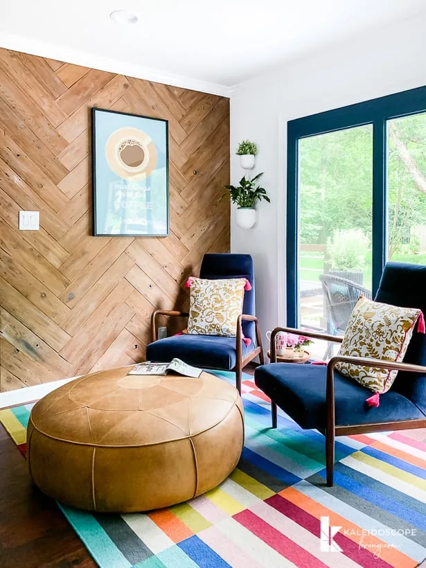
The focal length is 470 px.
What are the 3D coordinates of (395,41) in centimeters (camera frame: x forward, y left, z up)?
(297, -116, 154)

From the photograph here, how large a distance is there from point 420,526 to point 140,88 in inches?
135

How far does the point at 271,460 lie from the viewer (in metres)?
2.39

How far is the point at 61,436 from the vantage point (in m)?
1.93

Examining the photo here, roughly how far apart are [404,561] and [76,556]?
1186 mm

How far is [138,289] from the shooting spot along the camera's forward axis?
382 cm

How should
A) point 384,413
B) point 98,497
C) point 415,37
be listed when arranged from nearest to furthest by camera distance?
1. point 98,497
2. point 384,413
3. point 415,37

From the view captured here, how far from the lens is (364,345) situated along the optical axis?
7.77 ft

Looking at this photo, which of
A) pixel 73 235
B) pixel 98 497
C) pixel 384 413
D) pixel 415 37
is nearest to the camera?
pixel 98 497

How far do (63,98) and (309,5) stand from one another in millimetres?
1764

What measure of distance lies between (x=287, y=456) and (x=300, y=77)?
277cm

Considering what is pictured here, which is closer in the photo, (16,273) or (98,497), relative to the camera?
(98,497)

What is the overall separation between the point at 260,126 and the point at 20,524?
11.0ft

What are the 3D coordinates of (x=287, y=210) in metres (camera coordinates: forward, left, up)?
(3.79, -0.60, 0.59)

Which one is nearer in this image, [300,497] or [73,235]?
[300,497]

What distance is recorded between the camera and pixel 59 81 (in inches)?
130

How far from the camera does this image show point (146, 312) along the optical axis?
389 cm

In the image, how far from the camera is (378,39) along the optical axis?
3.06 m

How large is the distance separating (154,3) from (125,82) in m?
1.02

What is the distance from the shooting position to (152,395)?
219cm

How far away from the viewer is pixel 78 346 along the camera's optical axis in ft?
11.6

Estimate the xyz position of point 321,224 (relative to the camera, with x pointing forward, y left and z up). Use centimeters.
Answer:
(357, -83, 45)

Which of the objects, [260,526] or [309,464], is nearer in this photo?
[260,526]
